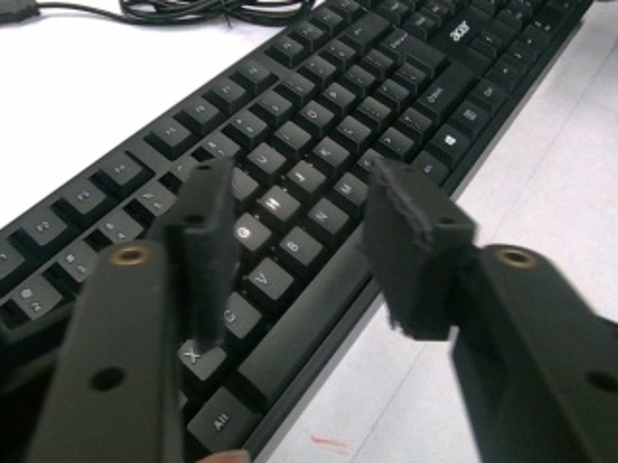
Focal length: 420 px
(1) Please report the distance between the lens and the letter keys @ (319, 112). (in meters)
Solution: 0.20
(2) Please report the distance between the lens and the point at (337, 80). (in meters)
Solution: 0.22
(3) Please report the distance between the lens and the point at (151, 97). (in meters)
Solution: 0.22
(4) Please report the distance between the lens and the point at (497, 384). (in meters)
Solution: 0.07
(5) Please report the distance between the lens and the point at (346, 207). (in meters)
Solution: 0.18
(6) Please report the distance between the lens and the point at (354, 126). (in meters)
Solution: 0.20
